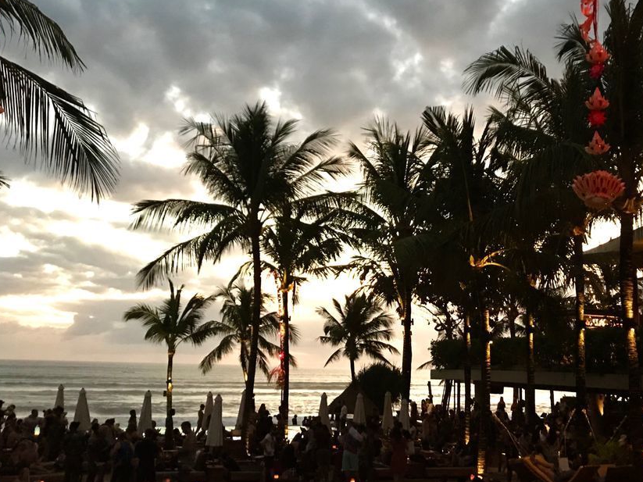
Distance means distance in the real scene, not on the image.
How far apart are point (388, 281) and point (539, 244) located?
523 centimetres

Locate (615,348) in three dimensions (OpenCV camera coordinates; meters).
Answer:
(8.86, 3.26, 24.14)

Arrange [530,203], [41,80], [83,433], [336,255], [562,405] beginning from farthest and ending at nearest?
1. [562,405]
2. [336,255]
3. [83,433]
4. [530,203]
5. [41,80]

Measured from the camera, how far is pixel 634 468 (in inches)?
538

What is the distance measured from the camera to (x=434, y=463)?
20.5 meters

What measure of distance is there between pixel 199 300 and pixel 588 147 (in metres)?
31.0

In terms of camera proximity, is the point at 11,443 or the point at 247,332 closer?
the point at 11,443

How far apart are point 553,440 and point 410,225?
731 centimetres

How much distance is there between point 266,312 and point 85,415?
62.6ft

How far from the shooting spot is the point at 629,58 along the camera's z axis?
13878mm

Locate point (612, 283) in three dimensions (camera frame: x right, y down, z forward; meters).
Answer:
(12.15, 1.81, 33.33)

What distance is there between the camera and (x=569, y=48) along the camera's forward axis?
54.9 feet

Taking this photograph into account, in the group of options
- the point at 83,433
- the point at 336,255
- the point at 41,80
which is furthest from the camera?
the point at 336,255

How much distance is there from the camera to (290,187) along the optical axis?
2255 centimetres

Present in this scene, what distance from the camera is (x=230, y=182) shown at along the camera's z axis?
74.0ft

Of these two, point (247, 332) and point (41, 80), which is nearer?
point (41, 80)

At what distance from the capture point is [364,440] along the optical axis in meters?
18.6

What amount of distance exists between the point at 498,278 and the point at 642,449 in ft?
24.0

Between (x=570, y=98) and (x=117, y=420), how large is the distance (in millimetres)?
46724

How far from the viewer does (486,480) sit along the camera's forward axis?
15.2 m

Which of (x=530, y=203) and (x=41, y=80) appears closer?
(x=41, y=80)

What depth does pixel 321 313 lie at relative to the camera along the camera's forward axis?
41303mm

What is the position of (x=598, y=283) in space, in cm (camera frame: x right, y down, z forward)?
(1060, 162, 3051)
